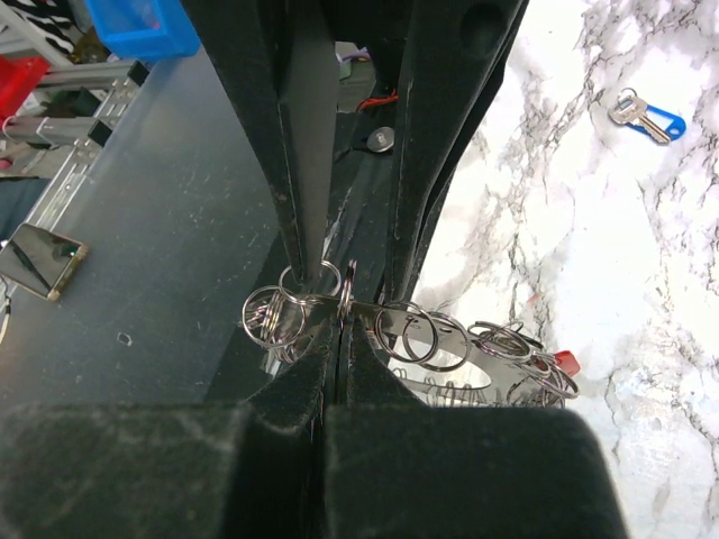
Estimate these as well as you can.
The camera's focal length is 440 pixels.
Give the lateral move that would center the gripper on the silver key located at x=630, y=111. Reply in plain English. About 9 inches to the right, I think.
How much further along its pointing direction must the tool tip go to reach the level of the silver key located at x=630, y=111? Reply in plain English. 9 inches from the fingertips.
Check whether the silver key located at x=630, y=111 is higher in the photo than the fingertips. Yes.
